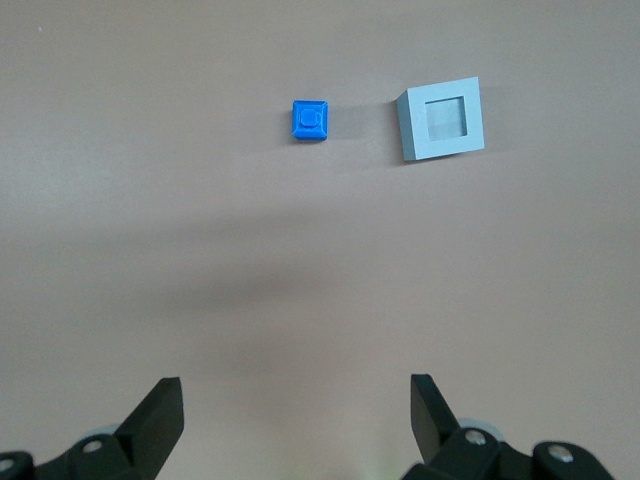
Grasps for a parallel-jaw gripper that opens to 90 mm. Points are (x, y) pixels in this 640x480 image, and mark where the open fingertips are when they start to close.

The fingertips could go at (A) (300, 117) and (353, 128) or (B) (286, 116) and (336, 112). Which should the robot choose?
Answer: B

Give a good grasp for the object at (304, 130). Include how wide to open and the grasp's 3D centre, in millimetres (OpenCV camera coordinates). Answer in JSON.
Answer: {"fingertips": [[288, 121], [334, 122]], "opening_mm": 66, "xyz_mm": [-18, -168, 546]}

